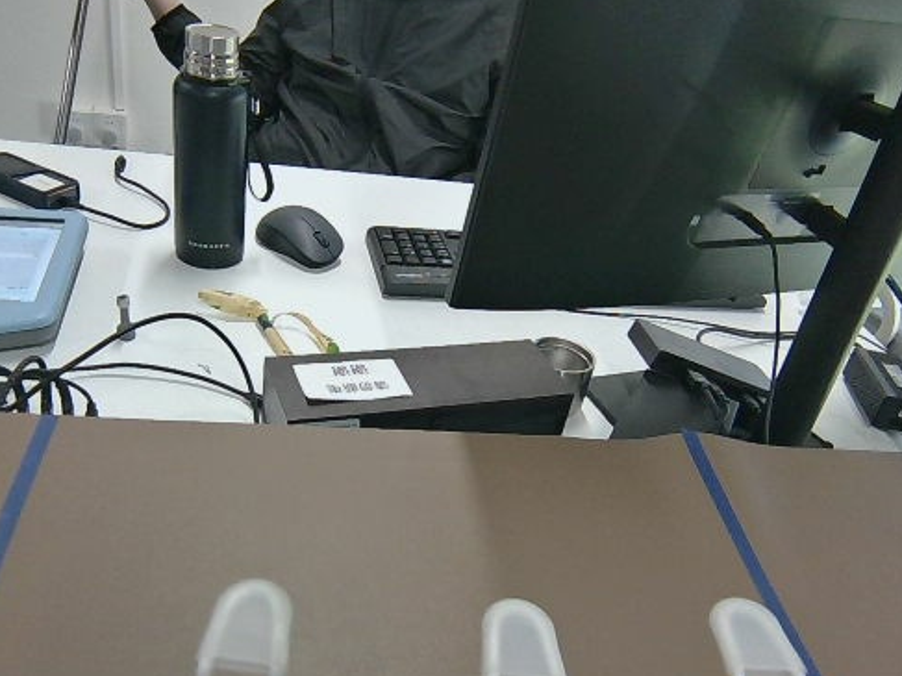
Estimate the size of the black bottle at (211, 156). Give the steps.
Real size ≈ 22.8 cm
Endpoints: (211, 25), (211, 267)
Size in the image = 267 - 25 = 242 px
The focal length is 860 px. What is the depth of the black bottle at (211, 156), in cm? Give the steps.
Depth = focal length * real size / size in the image = 860 * 22.8 / 242 = 81.0 cm
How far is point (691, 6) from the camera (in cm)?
50.7
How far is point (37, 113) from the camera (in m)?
2.218
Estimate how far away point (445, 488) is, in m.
0.495
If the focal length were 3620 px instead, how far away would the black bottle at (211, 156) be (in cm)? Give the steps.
Depth = focal length * real size / size in the image = 3620 * 22.8 / 242 = 341.1 cm
